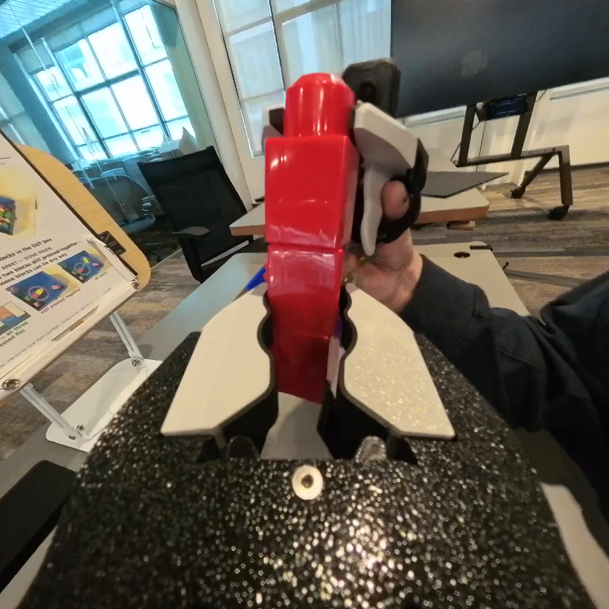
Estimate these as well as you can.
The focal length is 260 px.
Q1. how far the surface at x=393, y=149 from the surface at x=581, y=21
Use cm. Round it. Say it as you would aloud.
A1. Two hundred ninety-eight centimetres.

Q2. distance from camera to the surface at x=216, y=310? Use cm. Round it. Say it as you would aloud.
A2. Sixty-two centimetres.

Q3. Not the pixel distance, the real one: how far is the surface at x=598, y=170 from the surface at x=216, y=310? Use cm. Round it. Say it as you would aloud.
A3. Four hundred sixty-four centimetres.

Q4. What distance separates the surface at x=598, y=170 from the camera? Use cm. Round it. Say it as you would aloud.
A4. Two hundred ninety-nine centimetres.

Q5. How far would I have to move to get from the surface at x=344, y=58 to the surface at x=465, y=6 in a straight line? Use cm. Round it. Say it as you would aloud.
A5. One hundred seventy-seven centimetres.

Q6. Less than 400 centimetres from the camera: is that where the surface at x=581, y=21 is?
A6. Yes.

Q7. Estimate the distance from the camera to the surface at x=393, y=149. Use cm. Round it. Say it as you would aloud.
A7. Eleven centimetres.

